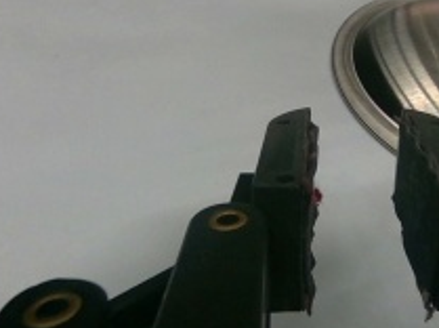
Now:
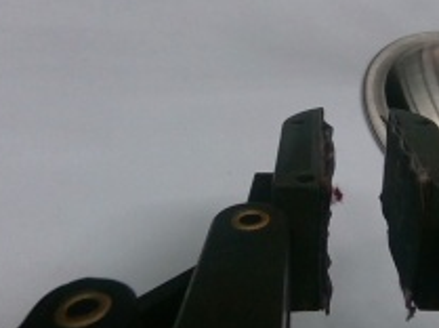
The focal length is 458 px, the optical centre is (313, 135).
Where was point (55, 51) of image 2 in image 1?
[27, 51]
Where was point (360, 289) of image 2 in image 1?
[333, 244]
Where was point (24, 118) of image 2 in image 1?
[0, 118]
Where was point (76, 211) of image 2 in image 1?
[55, 198]
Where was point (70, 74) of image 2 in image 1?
[42, 72]
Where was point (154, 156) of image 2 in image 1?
[128, 140]
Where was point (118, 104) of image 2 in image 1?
[91, 94]
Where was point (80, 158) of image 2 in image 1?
[57, 149]
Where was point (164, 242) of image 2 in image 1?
[141, 219]
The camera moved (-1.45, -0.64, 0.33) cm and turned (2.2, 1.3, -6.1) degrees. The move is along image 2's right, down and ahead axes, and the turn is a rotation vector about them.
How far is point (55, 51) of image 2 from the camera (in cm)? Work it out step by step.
In image 1: (27, 51)
Lens distortion: small
Corrected for the turn = (27, 51) rotated by (-2.2, -1.3, 6.1) degrees = (24, 37)
Shift in x = 24 − 55 = -31 px
Pixels from centre = 24 − 313 = -289 px
Depth = (focal length × move right − pixels from centre × move ahead) ÷ shift = (458 × (-1.45) − (-289) × 0.33) ÷ (-31) = (-664.1 − (-95.37)) ÷ (-31) = -568.73 ÷ (-31) = 18.3 cm
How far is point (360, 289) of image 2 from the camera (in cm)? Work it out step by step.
In image 1: (333, 244)
Lens distortion: small
Corrected for the turn = (333, 244) rotated by (-2.2, -1.3, 6.1) degrees = (310, 264)
Shift in x = 310 − 360 = -50 px
Pixels from centre = 310 − 313 = -3 px
Depth = (focal length × move right − pixels from centre × move ahead) ÷ shift = (458 × (-1.45) − (-3) × 0.33) ÷ (-50) = (-664.1 − (-0.99)) ÷ (-50) = -663.11 ÷ (-50) = 13.3 cm
